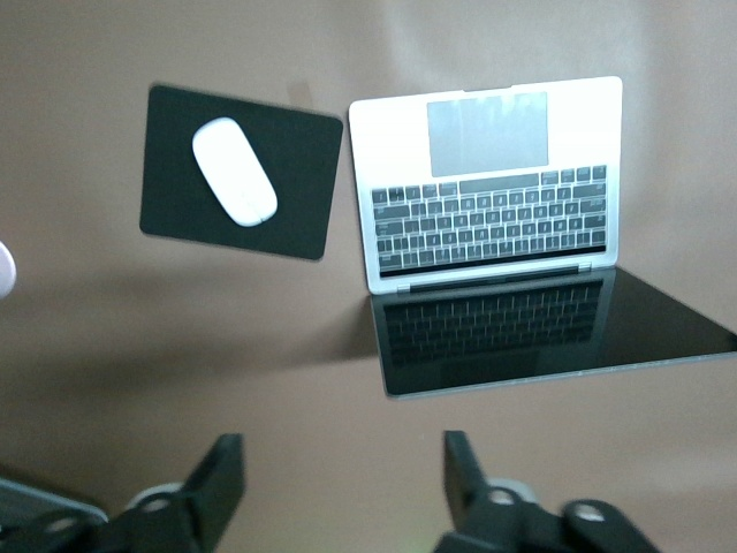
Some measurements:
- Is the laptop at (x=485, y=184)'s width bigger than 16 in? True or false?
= false
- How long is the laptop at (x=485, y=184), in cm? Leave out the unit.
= 30.0
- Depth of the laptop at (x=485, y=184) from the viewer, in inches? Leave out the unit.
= 19.8
